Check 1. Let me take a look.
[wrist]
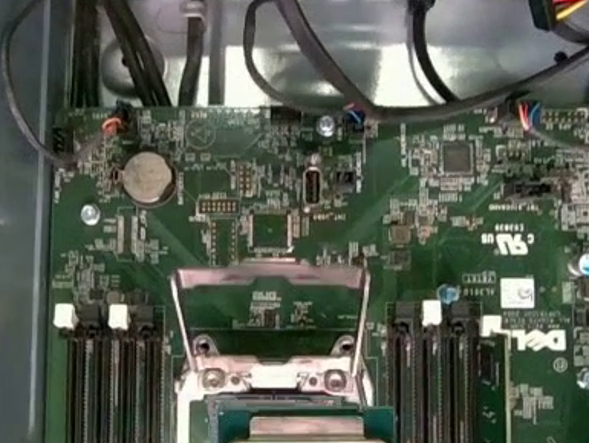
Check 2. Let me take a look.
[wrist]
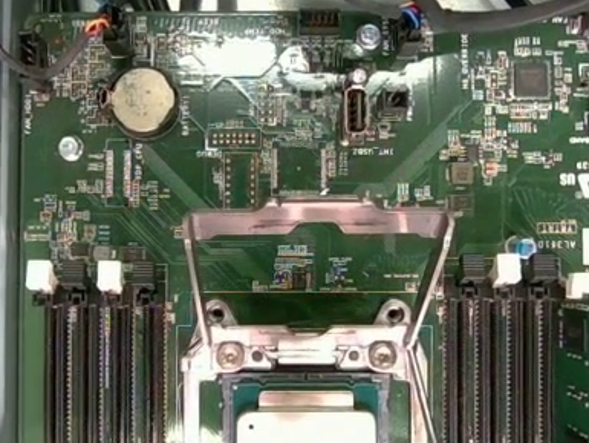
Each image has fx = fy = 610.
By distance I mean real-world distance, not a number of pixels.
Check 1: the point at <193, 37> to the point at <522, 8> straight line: 142 millimetres
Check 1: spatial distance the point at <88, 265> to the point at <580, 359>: 196 millimetres
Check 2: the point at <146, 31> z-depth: 194 millimetres
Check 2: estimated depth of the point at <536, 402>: 186 millimetres
